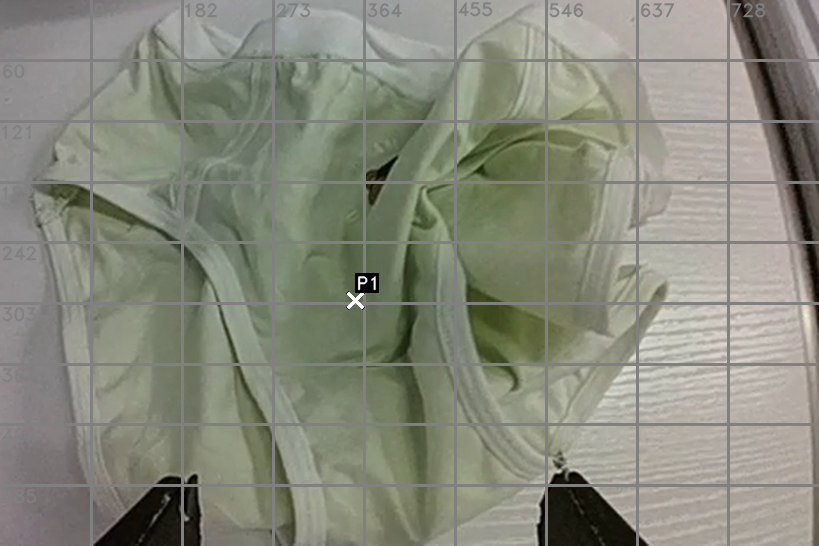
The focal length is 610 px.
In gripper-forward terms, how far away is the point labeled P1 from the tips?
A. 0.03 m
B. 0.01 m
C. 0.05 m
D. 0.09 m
D.

